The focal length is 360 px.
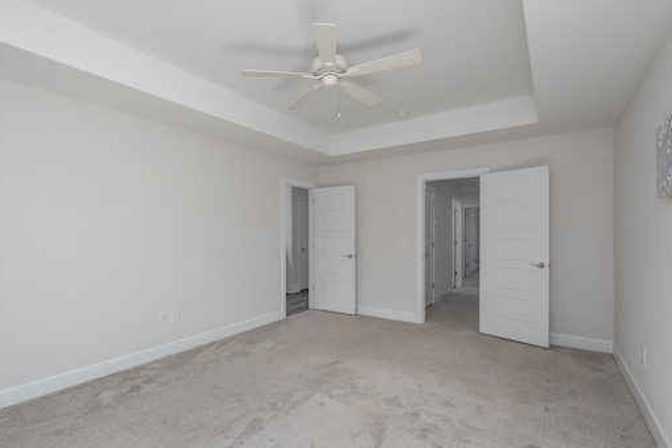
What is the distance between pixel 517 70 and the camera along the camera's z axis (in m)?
3.29

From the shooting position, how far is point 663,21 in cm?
214

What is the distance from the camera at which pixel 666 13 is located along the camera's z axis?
6.78 ft

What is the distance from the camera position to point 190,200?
3.90 metres

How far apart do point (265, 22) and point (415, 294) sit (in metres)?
3.97

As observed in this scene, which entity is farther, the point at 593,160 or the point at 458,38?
the point at 593,160

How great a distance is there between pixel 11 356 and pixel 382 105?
4056 mm

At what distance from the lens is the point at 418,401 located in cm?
275

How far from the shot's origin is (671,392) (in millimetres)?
2154

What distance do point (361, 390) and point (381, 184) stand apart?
330 centimetres

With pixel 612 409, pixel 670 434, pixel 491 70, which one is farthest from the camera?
pixel 491 70

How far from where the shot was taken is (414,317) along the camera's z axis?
5202 millimetres

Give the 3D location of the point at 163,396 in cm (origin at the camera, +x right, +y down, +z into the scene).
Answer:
(-137, 136, 271)

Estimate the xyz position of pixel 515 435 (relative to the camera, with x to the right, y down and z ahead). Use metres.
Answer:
(1.12, 1.33, 2.33)

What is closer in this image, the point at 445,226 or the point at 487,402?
the point at 487,402

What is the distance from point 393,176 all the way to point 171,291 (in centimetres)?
343

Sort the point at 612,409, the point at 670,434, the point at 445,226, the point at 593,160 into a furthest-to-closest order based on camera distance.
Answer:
the point at 445,226, the point at 593,160, the point at 612,409, the point at 670,434

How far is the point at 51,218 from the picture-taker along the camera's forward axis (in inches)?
109

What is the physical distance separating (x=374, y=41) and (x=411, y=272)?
3361 mm

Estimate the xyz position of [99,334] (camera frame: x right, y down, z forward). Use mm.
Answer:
(-2134, 991, 3052)

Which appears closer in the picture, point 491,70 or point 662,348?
point 662,348

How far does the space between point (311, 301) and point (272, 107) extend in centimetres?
327

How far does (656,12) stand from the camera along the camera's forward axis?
2.06 metres
